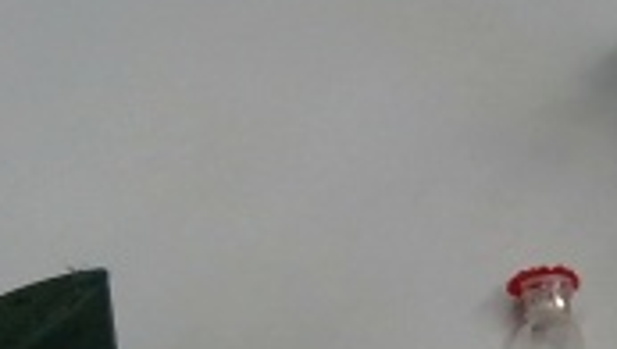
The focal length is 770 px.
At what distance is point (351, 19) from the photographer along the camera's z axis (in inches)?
14.64

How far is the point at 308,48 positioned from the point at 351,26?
0.031 m

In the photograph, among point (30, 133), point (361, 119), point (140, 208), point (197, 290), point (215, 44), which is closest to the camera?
point (197, 290)

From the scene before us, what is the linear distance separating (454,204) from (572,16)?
0.613ft

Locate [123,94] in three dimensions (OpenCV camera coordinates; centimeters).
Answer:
(-6.7, -2.9, 30.5)

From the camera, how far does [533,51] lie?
14.68 inches

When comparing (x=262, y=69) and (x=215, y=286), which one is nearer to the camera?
(x=215, y=286)

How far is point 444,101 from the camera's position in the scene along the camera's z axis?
33.0 centimetres

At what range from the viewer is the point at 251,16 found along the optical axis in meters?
0.362

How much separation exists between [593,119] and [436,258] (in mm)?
127

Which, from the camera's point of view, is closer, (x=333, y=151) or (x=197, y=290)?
(x=197, y=290)

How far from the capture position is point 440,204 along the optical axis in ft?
0.912

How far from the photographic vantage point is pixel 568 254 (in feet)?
0.872

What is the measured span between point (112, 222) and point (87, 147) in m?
0.038

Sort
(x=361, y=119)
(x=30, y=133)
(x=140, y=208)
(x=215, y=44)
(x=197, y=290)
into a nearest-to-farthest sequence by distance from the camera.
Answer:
(x=197, y=290) < (x=140, y=208) < (x=30, y=133) < (x=361, y=119) < (x=215, y=44)

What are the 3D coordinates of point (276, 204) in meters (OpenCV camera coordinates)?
(-0.010, 0.011, 0.268)

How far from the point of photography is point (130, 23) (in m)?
0.343

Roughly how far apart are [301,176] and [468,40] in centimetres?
13.8

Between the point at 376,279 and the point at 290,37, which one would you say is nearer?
the point at 376,279

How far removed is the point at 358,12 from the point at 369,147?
10.4 cm

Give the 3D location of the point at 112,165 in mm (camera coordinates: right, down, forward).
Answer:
(-64, -2, 273)

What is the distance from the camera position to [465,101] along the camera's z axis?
33.2 cm

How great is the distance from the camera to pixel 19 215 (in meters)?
0.251
